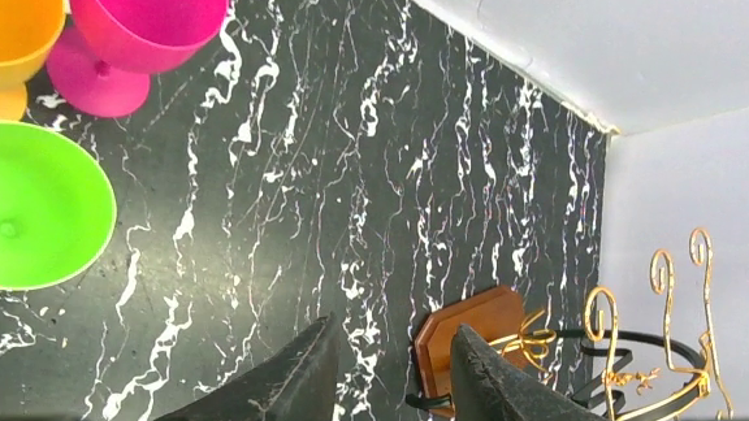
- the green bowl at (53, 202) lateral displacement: left by 20.3 cm
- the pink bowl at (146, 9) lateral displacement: left by 17.3 cm
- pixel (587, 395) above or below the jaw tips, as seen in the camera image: below
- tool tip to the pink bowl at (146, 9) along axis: 27.4 cm
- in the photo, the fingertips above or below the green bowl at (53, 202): below
